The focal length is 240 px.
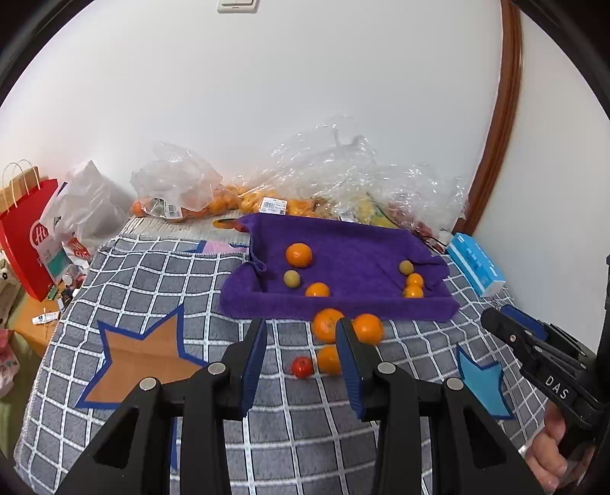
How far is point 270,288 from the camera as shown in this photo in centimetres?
32.7

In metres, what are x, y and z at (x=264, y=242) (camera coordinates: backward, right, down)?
(-0.396, -0.063, -0.037)

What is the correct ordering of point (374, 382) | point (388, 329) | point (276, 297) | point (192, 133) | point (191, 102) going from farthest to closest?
point (192, 133) → point (191, 102) → point (388, 329) → point (276, 297) → point (374, 382)

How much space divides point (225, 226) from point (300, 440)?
381 millimetres

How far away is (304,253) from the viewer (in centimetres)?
36.1

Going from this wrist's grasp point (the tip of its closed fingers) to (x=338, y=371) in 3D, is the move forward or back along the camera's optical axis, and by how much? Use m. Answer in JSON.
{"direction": "forward", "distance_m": 0.104}

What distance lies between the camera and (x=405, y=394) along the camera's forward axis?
62mm

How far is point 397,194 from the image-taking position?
468 mm

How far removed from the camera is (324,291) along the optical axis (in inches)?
12.02

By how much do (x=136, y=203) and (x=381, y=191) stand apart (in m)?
0.531

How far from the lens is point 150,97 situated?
343 mm

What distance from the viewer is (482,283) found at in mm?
388

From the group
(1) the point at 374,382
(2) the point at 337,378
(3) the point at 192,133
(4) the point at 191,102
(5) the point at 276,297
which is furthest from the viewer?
(3) the point at 192,133

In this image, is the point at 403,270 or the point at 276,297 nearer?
the point at 276,297

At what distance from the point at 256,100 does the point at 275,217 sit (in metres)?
0.270

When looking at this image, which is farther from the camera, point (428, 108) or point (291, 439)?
point (428, 108)

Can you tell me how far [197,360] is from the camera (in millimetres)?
221

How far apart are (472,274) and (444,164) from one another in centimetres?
34.9

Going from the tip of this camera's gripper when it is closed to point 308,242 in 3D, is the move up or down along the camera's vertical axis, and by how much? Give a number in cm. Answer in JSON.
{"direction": "up", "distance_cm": 7.6}

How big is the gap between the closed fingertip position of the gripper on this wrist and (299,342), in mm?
153

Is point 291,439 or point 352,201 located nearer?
point 291,439

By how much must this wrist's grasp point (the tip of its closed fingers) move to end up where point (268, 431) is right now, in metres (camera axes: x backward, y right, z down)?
(-0.044, -0.029, 0.119)

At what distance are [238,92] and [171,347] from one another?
0.489 meters

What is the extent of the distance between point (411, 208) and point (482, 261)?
8.01 inches

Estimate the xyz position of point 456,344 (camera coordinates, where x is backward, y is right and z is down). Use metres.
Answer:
(-0.291, 0.243, 0.124)

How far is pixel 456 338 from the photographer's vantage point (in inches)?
11.66

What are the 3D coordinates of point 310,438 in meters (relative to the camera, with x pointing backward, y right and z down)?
(-0.174, 0.009, 0.162)
